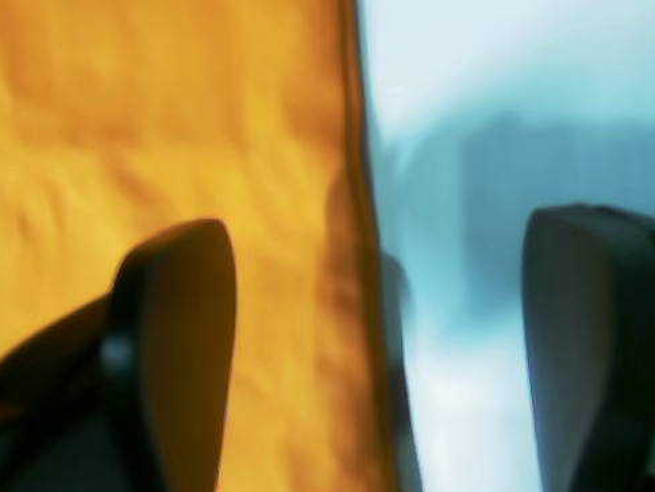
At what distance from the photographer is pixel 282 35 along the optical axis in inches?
5.56

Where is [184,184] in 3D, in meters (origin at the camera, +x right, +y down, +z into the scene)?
(-0.029, -0.012, 0.155)

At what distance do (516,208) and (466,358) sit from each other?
0.031 m

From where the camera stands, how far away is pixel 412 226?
0.459 ft

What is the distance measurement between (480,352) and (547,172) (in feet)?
0.121

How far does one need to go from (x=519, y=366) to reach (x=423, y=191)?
0.126ft

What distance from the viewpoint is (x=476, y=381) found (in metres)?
0.141

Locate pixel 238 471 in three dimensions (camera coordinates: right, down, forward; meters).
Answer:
(-0.019, 0.050, 0.163)

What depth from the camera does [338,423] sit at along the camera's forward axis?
15.2cm

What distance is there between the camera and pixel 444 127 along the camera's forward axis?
134mm

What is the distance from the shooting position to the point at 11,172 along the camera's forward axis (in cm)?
16.9

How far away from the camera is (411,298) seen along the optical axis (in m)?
0.143

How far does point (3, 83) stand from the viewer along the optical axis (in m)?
0.166

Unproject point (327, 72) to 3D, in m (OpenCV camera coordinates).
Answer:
(0.001, -0.032, 0.139)

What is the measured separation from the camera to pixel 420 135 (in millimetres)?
136

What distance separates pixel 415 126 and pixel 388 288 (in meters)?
0.032
